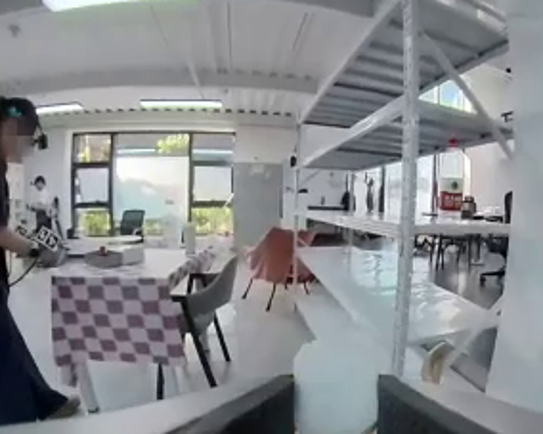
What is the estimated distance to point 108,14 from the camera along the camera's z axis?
255.0 cm

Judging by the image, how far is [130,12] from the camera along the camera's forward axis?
256.6cm

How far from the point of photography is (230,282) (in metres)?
1.67

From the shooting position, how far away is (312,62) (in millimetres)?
3572

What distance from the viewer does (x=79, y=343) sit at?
1.32m

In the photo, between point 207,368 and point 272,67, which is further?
point 272,67

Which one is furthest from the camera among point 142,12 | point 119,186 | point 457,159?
point 457,159

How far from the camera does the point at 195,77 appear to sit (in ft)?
12.26

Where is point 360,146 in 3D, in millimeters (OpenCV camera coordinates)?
(521, -433, 1647)

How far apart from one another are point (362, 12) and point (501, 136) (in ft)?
6.46

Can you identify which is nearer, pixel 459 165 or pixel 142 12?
pixel 142 12

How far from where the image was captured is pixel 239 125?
18.430ft

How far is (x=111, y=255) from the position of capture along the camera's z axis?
5.041ft

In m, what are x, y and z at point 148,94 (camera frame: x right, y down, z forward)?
(-2.153, -2.070, 4.768)

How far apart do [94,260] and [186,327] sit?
0.61 m

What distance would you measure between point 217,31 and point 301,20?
95.0 centimetres

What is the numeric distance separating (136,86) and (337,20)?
2881mm

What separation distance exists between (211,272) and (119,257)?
2.127 feet

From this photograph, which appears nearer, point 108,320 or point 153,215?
point 108,320

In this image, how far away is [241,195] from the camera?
5.73 m

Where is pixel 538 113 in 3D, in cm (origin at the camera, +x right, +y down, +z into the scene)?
(88.3, -38.0, 69.3)

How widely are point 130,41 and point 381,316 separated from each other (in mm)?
3863

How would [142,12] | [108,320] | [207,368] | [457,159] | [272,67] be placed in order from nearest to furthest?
1. [108,320]
2. [207,368]
3. [142,12]
4. [272,67]
5. [457,159]
